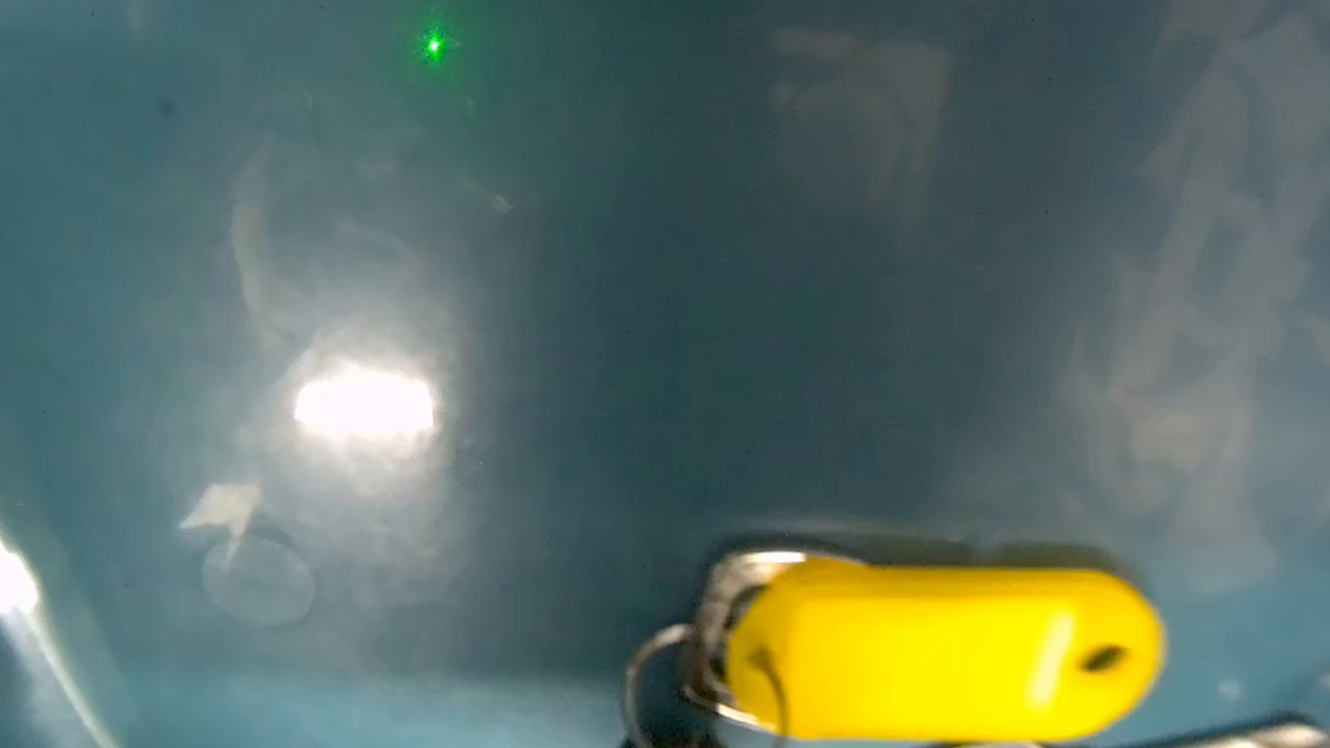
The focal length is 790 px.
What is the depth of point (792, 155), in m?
0.067
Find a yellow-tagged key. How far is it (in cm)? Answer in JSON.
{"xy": [866, 650], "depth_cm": 8.8}
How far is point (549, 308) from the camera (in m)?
0.074
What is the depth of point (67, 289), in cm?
6.8
